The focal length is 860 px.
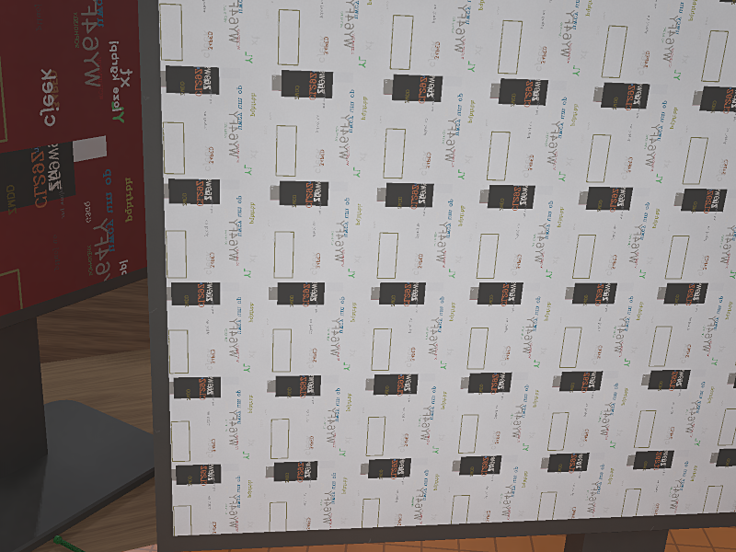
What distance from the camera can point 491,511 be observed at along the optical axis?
0.499 meters

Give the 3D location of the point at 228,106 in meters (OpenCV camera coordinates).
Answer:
(-0.065, -0.079, 0.398)

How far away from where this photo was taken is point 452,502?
493mm

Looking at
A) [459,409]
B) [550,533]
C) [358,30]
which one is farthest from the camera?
[550,533]

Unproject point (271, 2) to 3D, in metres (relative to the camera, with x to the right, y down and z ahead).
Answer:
(-0.043, -0.123, 0.385)

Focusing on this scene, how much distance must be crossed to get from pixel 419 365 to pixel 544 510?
12.6 cm

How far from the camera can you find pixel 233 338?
438 mm

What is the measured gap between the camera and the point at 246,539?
0.482m

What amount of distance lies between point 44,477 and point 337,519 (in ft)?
1.185

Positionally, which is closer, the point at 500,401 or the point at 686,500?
the point at 500,401

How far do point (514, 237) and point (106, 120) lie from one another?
42.5 cm

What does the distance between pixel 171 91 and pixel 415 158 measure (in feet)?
0.391

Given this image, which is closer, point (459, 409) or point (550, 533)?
point (459, 409)

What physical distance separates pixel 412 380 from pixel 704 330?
16.5cm

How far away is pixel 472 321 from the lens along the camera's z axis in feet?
1.490

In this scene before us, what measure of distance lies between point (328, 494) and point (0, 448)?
377mm

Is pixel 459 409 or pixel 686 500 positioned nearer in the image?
pixel 459 409

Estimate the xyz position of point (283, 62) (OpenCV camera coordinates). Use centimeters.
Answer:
(-3.9, -9.8, 39.4)

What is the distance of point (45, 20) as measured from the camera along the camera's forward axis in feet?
2.143

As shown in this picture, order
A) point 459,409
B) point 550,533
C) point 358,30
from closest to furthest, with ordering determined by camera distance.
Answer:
point 358,30 < point 459,409 < point 550,533

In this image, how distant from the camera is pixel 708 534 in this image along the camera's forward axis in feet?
2.381

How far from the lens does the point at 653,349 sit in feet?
1.562

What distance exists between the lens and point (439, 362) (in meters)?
0.460
